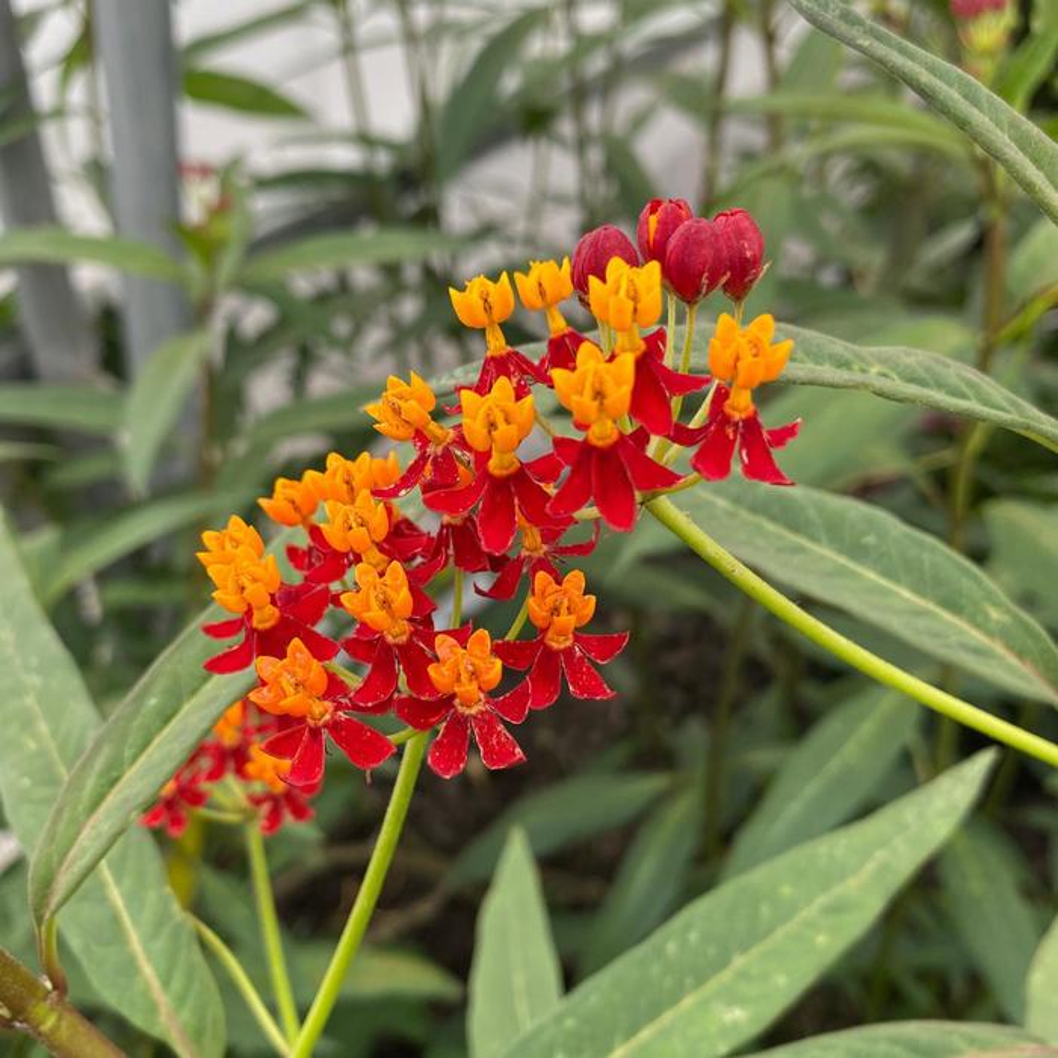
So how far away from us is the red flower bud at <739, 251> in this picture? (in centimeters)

17.4 cm

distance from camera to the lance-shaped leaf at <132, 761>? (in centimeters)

19.4 cm

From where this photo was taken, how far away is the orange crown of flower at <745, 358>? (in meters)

0.170 m

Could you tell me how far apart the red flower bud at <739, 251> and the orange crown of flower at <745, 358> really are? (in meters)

0.010 m

